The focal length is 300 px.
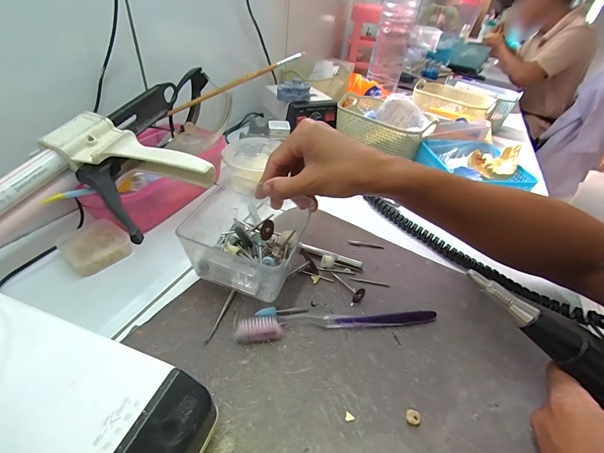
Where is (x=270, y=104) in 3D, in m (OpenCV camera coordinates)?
(-0.060, -0.233, 0.565)

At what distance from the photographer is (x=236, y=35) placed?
65.7 cm

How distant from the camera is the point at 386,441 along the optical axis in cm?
21.1

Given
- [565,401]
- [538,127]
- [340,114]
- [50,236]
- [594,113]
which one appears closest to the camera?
[565,401]

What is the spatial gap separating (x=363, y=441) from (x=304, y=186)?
20.3 centimetres

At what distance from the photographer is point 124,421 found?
0.150m

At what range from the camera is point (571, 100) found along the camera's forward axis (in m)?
1.412

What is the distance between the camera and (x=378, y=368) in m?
0.251

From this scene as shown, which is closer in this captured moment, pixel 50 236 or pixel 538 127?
pixel 50 236

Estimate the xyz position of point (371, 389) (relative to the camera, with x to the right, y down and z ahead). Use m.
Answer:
(0.056, 0.131, 0.238)

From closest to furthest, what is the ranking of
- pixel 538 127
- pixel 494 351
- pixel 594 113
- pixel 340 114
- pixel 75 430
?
1. pixel 75 430
2. pixel 494 351
3. pixel 340 114
4. pixel 594 113
5. pixel 538 127

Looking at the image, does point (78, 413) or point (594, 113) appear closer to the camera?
point (78, 413)

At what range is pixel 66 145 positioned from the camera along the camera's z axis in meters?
0.273

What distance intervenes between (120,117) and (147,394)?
0.299 m

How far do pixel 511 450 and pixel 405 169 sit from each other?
229 millimetres

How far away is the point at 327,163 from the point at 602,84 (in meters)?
1.708

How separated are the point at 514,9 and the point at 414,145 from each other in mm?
1482

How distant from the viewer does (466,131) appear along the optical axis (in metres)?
0.500

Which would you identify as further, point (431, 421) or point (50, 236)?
point (50, 236)

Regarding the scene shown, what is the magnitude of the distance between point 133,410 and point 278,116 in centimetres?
50.6

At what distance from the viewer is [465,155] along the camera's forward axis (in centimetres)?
48.5

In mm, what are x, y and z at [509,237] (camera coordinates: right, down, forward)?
(203, 11, 289)

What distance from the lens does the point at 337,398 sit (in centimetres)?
23.1
